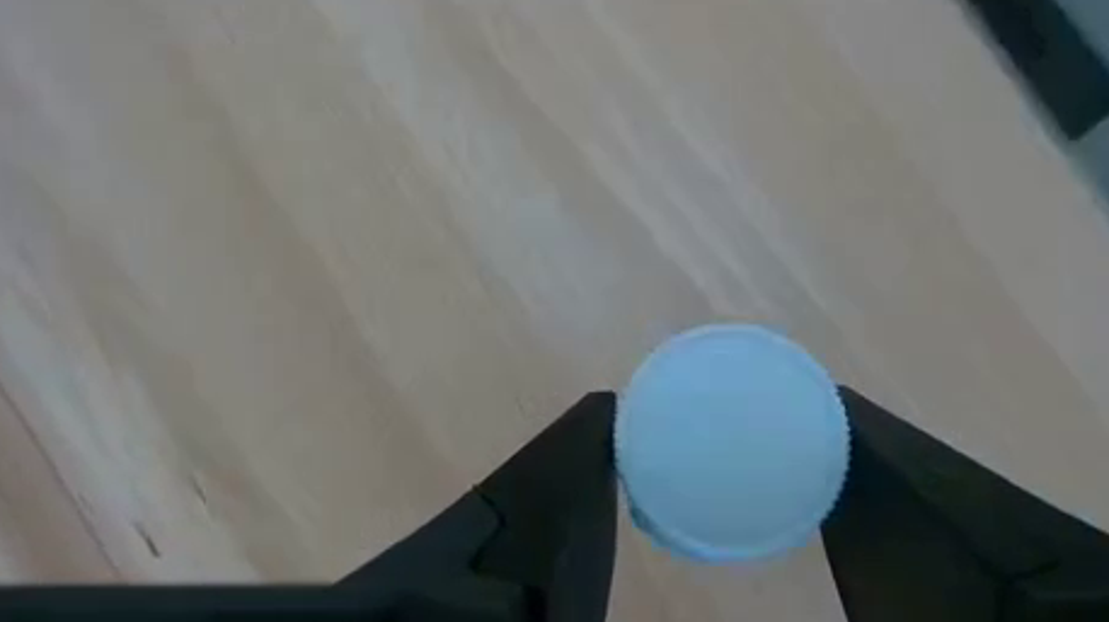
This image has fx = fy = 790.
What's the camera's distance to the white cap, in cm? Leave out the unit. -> 8.5
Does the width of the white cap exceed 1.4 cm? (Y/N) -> Y
